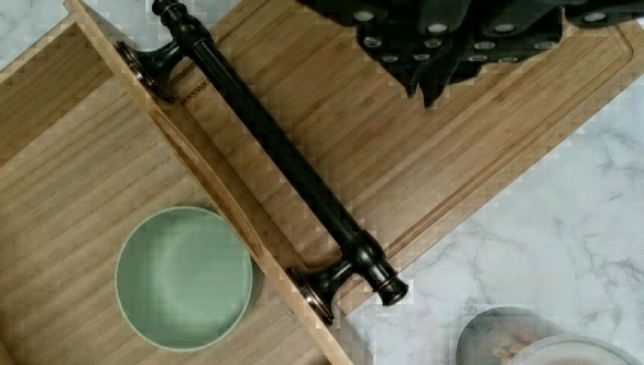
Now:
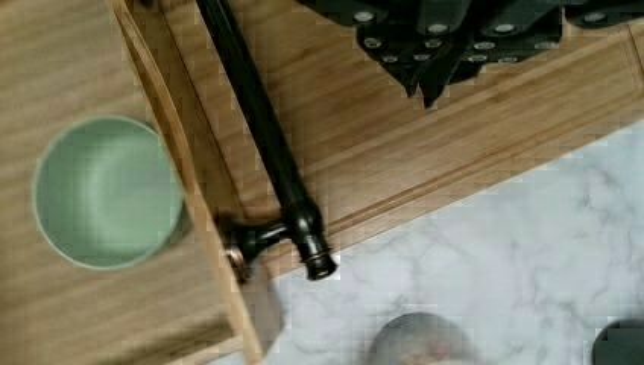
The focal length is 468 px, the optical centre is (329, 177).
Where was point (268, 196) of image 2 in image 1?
[319, 242]
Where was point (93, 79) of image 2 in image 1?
[137, 181]
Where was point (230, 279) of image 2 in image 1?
[318, 323]
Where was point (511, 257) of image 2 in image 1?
[558, 234]
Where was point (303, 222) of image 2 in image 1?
[364, 254]
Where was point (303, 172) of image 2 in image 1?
[348, 209]
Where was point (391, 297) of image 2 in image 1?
[460, 302]
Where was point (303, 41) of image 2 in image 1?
[312, 95]
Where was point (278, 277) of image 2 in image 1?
[351, 313]
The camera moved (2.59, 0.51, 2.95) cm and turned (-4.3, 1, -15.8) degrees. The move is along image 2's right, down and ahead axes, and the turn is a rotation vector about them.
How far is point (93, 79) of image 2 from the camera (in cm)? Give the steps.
In image 1: (137, 181)
Lens distortion: small
Corrected for the turn = (137, 181) rotated by (4.3, -1, 15.8) degrees = (137, 92)
Shift in x = 137 - 93 = 44 px
Pixels from centre = 137 - 329 = -192 px
Depth = (focal length × move right - pixels from centre × move ahead) / shift = (468 × 2.59 - (-192) × 2.95) / 44 = (1212.12 - (-566.4)) / 44 = 1778.52 / 44 = 40.4 cm
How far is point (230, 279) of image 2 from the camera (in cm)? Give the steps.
In image 1: (318, 323)
Lens distortion: small
Corrected for the turn = (318, 323) rotated by (4.3, -1, 15.8) degrees = (276, 276)
Shift in x = 276 - 230 = 46 px
Pixels from centre = 276 - 329 = -53 px
Depth = (focal length × move right - pixels from centre × move ahead) / shift = (468 × 2.59 - (-53) × 2.95) / 46 = (1212.12 - (-156.35)) / 46 = 1368.47 / 46 = 29.7 cm
